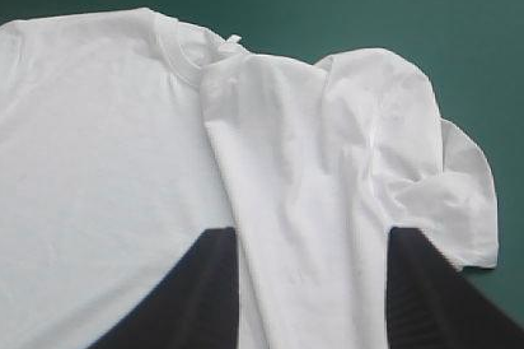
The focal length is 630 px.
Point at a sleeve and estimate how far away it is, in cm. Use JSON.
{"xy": [433, 181], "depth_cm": 55.4}
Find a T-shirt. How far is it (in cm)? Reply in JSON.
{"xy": [70, 156], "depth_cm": 59.0}
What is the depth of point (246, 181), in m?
0.55
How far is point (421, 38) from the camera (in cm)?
67.4
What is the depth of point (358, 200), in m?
0.54
